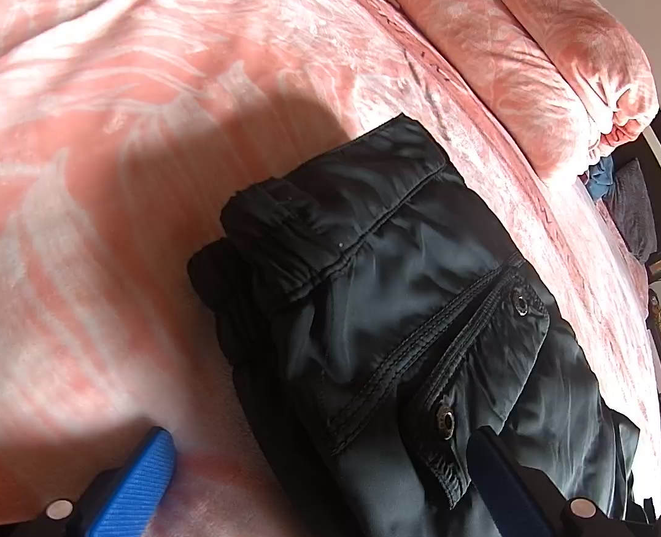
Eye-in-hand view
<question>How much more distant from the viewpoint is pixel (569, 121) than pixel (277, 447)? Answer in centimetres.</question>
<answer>Along the optical axis, pixel (569, 121) is offset behind pixel (277, 447) by 42.5 centimetres.</answer>
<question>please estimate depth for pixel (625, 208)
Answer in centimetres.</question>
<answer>Looking through the camera, pixel (625, 208) is about 124.1 centimetres away.</answer>
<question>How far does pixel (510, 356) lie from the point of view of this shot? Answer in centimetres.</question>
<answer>In camera coordinates, pixel (510, 356) has a depth of 14.5 centimetres.</answer>
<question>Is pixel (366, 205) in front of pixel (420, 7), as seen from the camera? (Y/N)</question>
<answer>Y</answer>
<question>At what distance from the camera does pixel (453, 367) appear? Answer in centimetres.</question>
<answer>The distance from the camera to pixel (453, 367) is 12.6 centimetres.</answer>
